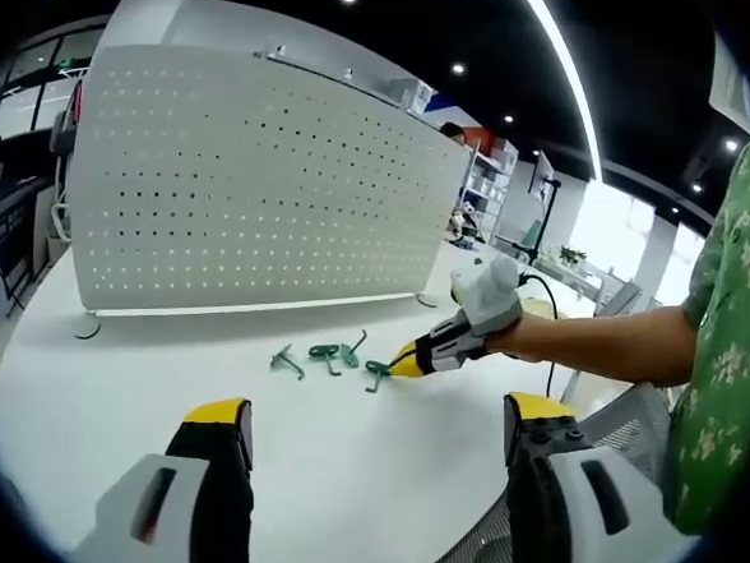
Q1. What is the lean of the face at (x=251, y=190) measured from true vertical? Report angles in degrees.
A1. 0

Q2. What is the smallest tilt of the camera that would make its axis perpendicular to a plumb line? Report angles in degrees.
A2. 22

